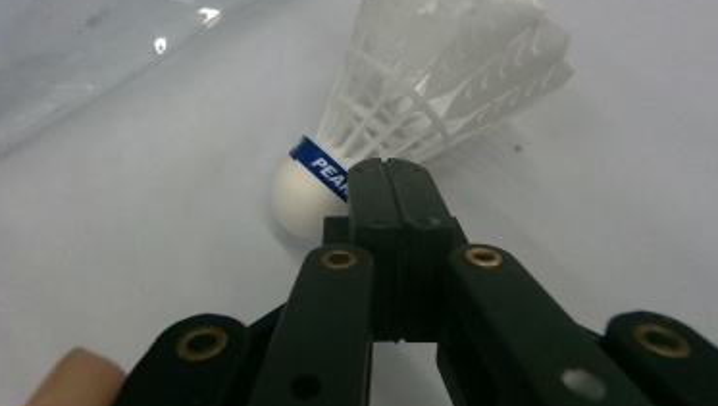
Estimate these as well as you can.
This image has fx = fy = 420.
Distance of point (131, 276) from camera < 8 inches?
yes

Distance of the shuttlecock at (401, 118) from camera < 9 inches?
yes

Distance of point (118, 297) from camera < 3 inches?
no

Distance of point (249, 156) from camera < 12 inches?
yes

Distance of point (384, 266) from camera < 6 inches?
yes

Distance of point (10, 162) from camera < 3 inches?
no

